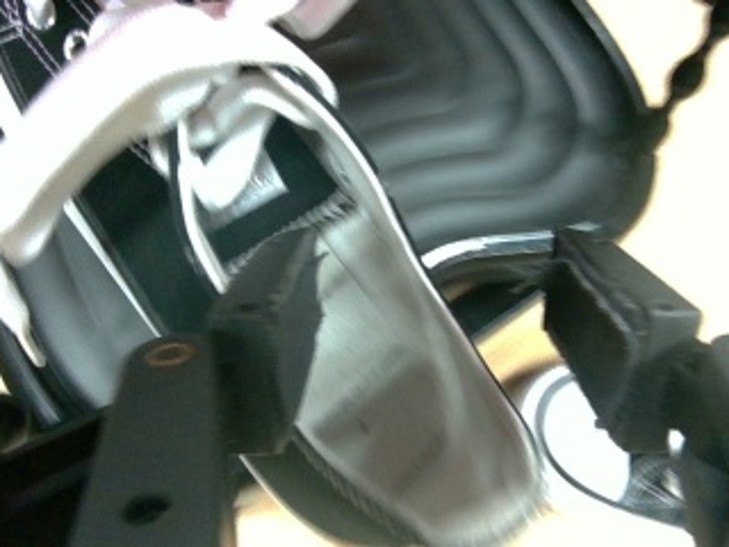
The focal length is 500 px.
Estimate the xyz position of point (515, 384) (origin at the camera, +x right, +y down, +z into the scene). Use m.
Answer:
(0.088, 0.064, 0.282)

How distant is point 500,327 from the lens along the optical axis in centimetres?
29.6

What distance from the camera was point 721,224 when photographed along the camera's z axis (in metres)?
0.329

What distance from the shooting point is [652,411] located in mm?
76

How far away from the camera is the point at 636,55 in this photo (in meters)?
0.398

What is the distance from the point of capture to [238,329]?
0.078 m

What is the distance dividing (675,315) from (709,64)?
447mm

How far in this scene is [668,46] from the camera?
403mm

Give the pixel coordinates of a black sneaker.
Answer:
(260,229)

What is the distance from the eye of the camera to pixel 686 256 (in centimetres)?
31.9

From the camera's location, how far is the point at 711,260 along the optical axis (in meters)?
0.316

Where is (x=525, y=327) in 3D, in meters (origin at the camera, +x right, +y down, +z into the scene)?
(0.100, 0.033, 0.300)
